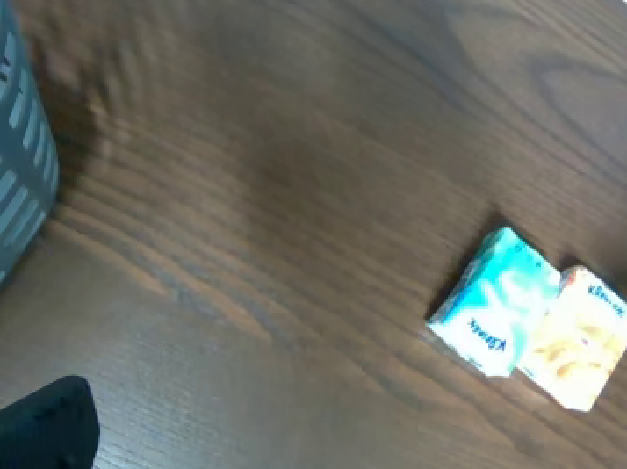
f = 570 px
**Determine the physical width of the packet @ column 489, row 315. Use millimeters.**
Around 50 mm, I'd say.

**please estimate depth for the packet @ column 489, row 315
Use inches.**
It's roughly 12.9 in from the lens.

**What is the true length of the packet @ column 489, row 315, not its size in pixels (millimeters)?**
78 mm, roughly.

